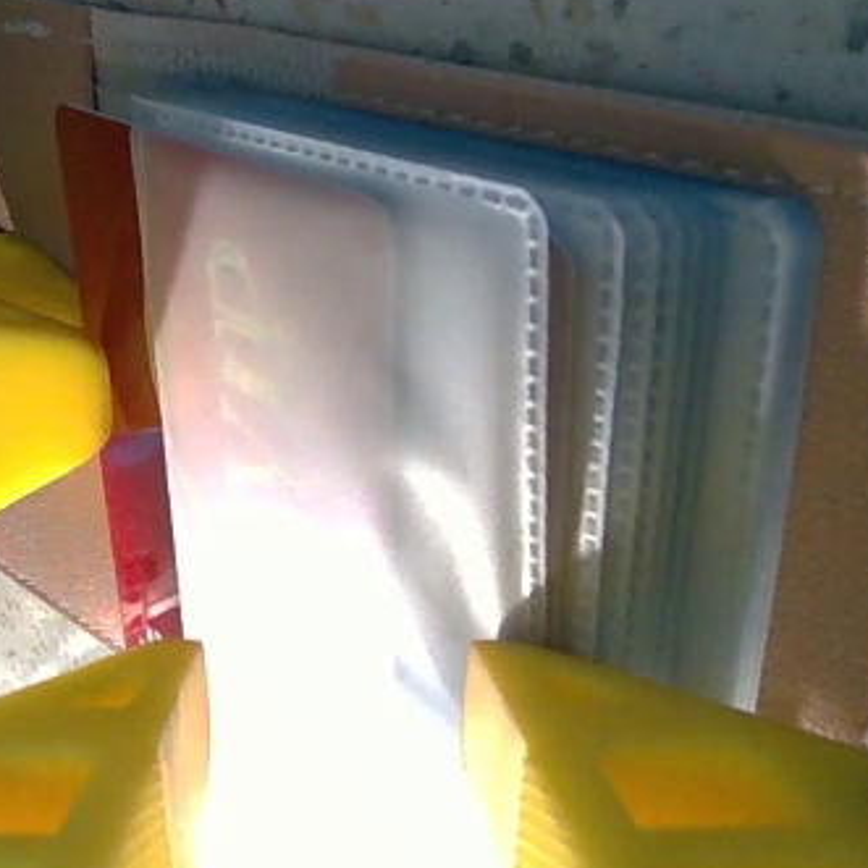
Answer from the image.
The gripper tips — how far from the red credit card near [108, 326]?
The gap is 52 millimetres.
